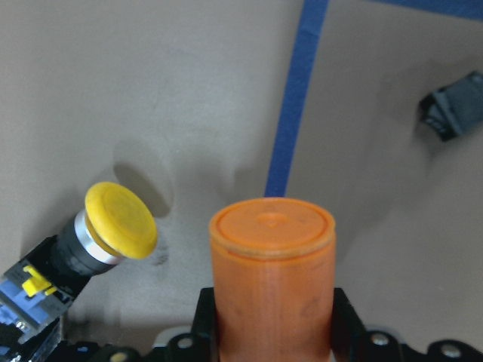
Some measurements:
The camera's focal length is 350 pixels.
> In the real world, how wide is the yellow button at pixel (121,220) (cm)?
It's about 3.5 cm across.
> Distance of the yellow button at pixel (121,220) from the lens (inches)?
It's roughly 5.7 in from the lens.
